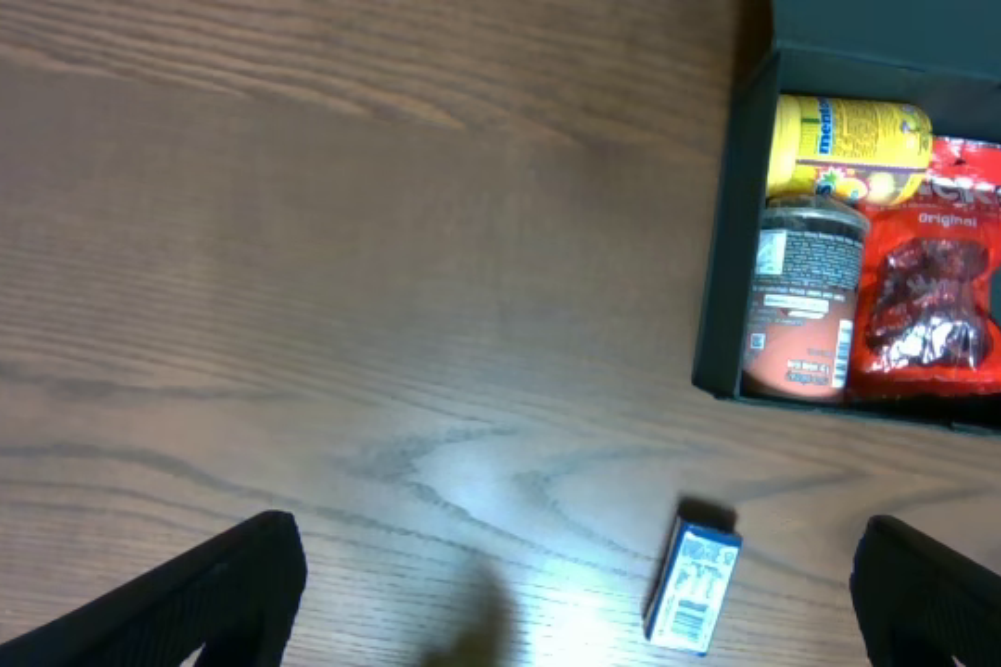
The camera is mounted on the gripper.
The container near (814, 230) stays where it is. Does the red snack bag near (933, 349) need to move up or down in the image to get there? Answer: up
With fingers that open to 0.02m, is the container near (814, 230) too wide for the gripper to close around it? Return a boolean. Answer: true
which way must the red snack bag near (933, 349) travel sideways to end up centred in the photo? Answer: left
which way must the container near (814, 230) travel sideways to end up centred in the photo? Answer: left
